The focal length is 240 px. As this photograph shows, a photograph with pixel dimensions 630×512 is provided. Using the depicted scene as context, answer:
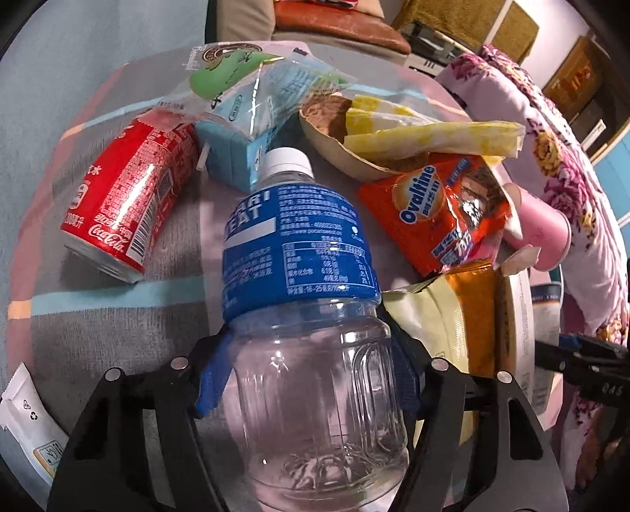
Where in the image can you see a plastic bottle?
(311,327)

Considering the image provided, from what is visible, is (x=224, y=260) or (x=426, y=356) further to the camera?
(x=224, y=260)

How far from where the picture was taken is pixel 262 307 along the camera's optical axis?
0.08 m

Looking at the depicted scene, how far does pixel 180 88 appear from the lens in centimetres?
9.1

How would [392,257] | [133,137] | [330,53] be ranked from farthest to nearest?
[330,53] → [392,257] → [133,137]

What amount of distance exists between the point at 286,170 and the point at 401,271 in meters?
0.10

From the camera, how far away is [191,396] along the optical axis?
0.202 ft

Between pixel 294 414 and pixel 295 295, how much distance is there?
0.04m

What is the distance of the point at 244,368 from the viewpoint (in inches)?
3.13

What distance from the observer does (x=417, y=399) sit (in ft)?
0.21

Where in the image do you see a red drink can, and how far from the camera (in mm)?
(130, 209), 89 mm

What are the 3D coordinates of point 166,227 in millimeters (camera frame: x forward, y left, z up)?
(134, 89, 19)

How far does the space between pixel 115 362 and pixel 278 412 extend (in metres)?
0.11

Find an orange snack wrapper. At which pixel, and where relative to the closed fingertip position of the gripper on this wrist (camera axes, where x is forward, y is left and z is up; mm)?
(441, 213), offset (-15, -73, 58)

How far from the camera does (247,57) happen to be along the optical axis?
85 millimetres

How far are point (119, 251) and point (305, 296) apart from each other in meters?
0.09

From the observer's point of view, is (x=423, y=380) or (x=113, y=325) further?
(x=113, y=325)

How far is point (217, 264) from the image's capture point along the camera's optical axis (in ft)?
0.43

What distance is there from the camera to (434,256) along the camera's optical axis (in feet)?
0.41

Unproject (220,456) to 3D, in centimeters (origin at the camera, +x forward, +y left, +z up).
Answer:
(9.2, 4.8, -10.9)
